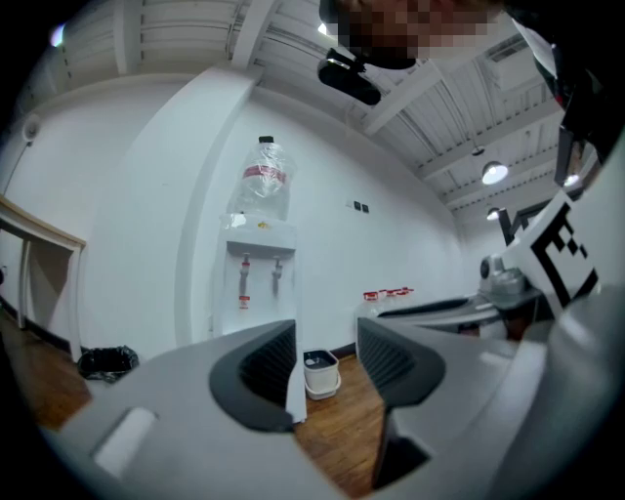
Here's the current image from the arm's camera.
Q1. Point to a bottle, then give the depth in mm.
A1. <261, 190>, 554mm

